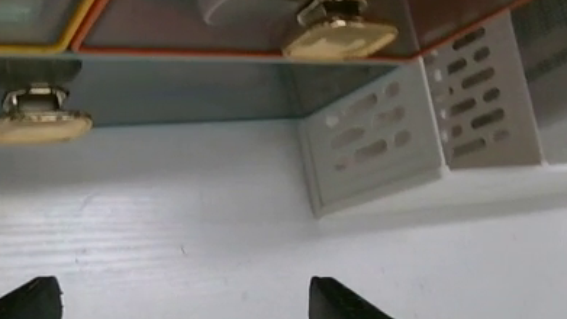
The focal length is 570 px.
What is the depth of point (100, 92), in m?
0.219
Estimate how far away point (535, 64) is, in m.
0.304
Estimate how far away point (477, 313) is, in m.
0.377
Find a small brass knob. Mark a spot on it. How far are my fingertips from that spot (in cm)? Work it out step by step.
Where the fingertips would meet: pixel (180, 289), depth ~ 14.9 cm
Small brass knob: pixel (335, 34), depth ~ 18.1 cm
Forward = object depth - fingertip depth = 18.1 - 14.9 = 3.2 cm
Right of the fingertips ~ 4.8 cm
Down from the fingertips ~ -7.8 cm
Straight-line distance = sqrt(forward**2 + right**2 + down**2) = sqrt(3.2**2 + 4.8**2 + (-7.8)**2) = 9.7 cm
